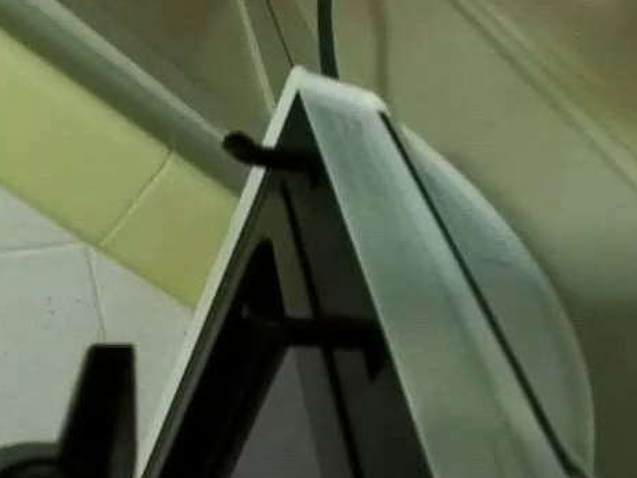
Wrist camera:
Operator: Could you figure out which of pixel (22, 202) and pixel (189, 27) is farther away?
Robot: pixel (189, 27)
Operator: For this photo, is pixel (594, 32) or pixel (24, 434) closer to the camera?
Robot: pixel (24, 434)
Operator: What depth would a depth sensor at the camera report for pixel (611, 450), in centimeters?
Robot: 41.2
Operator: Pixel (395, 71) and pixel (71, 166): which of them is farther from the lens?
Robot: pixel (395, 71)
Operator: Tell me the distance between pixel (594, 32) and pixel (22, 202). Use centimeters.
Robot: 52.8
Operator: Between pixel (189, 27) and pixel (24, 434), what's the distance, in centimeters?
Robot: 32.6
